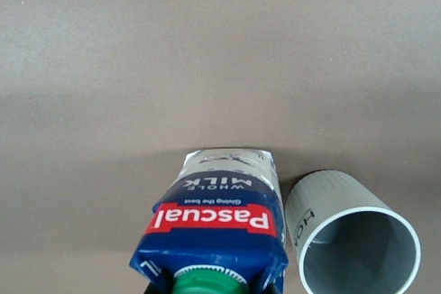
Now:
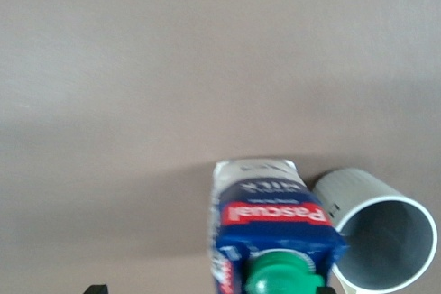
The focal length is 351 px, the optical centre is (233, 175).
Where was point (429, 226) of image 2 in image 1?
[412, 243]
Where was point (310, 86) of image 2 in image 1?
[297, 76]
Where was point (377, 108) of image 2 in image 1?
[369, 107]
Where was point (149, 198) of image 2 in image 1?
[111, 186]
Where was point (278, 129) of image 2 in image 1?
[258, 121]
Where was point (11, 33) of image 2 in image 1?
out of view
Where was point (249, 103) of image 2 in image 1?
[228, 89]
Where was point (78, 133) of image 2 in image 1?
[37, 108]
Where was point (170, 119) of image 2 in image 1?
[140, 100]
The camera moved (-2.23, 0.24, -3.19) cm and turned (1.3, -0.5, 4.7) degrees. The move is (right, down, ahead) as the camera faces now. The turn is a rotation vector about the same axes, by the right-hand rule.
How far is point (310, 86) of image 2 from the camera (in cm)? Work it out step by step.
In image 1: (297, 76)
Lens distortion: small
With the camera's turn undone = (297, 76) rotated by (-1.3, 0.5, -4.7) degrees = (292, 79)
Parallax in x = 292 − 310 = -18 px
Pixels from centre = 292 − 233 = 59 px
Depth = (focal length × move right − pixels from centre × move ahead) / parallax = (351 × (-2.23) − 59 × (-3.19)) / (-18) = (-782.73 − (-188.21)) / (-18) = -594.52 / (-18) = 33.0 cm
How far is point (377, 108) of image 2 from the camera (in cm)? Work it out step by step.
In image 1: (369, 107)
Lens distortion: small
With the camera's turn undone = (369, 107) rotated by (-1.3, 0.5, -4.7) degrees = (366, 104)
Parallax in x = 366 − 377 = -11 px
Pixels from centre = 366 − 233 = 133 px
Depth = (focal length × move right − pixels from centre × move ahead) / parallax = (351 × (-2.23) − 133 × (-3.19)) / (-11) = (-782.73 − (-424.27)) / (-11) = -358.46 / (-11) = 32.6 cm
